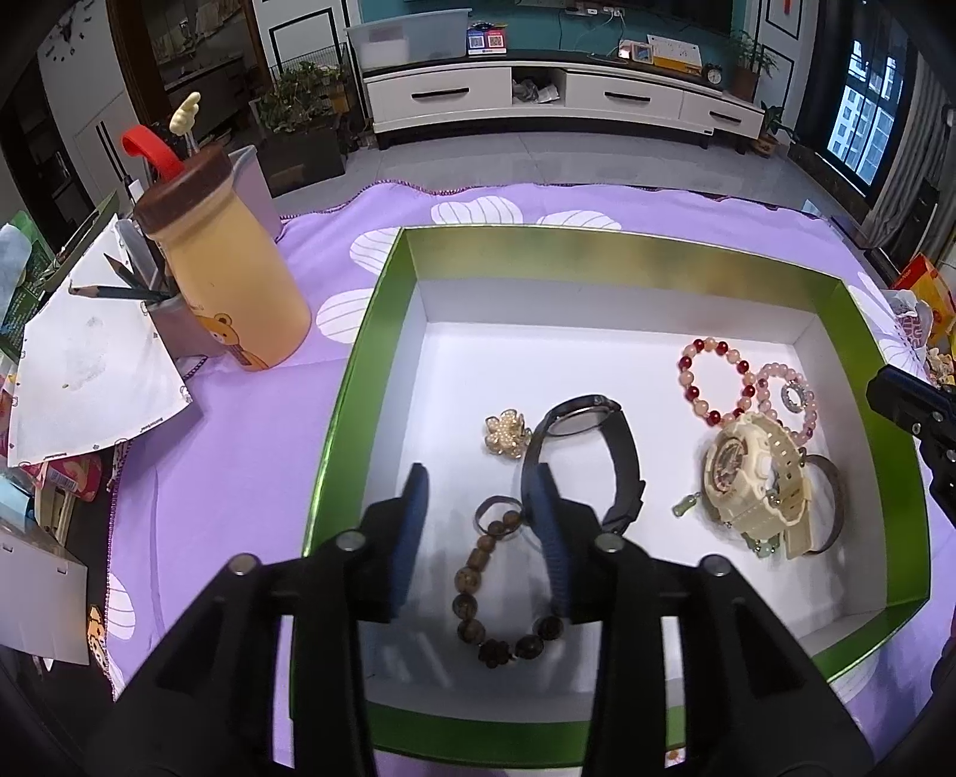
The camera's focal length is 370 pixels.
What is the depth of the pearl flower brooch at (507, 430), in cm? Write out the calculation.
True size ≈ 2.4 cm
Edge pixels: (507, 409), (507, 458)
Size in pixels = 458 - 409 = 49 px
Depth = focal length × true size / size in pixels = 370 × 2.4 / 49 = 18.1 cm
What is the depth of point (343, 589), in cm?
6.0
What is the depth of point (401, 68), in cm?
105.8
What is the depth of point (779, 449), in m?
0.15
